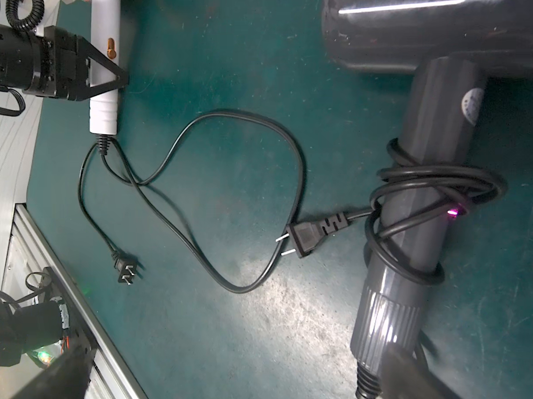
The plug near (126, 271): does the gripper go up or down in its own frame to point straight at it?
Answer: down
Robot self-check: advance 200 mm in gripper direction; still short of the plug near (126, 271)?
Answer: yes
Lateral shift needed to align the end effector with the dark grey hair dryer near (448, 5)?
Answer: right 99 mm
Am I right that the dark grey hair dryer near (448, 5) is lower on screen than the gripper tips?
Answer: no
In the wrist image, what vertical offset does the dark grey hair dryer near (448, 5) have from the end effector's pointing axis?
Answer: up 99 mm
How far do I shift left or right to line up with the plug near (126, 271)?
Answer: left 136 mm
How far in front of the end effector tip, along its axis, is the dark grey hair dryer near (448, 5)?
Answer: roughly 98 mm
